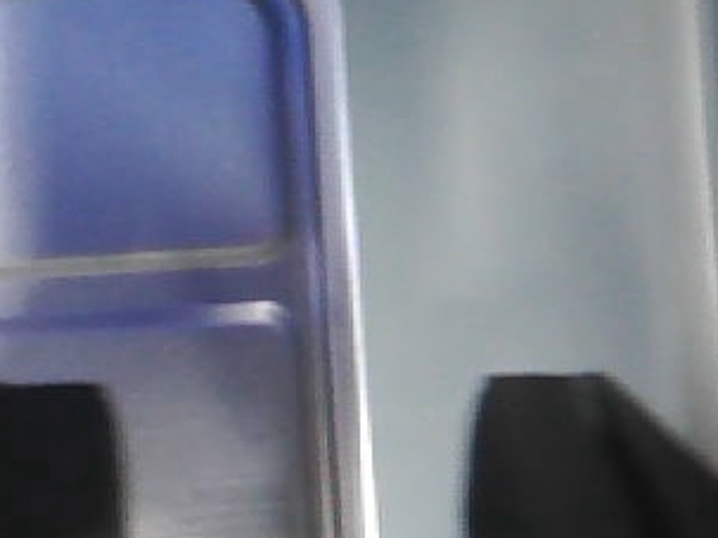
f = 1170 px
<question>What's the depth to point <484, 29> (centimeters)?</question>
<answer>Roughly 15.6 centimeters</answer>
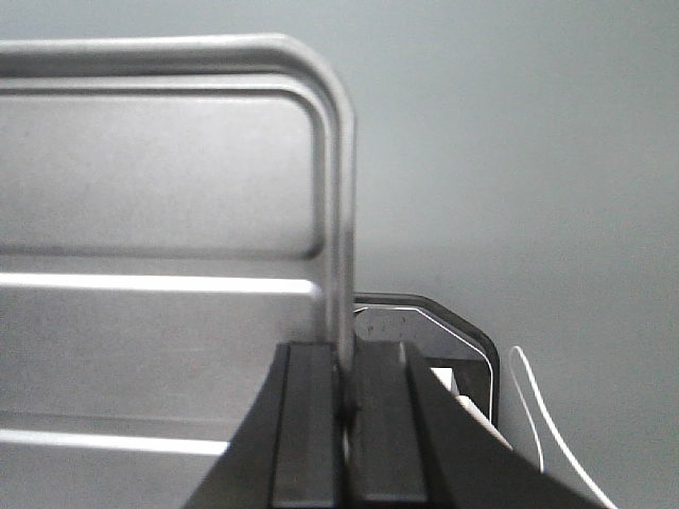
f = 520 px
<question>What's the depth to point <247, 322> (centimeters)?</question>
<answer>Roughly 13.9 centimeters</answer>
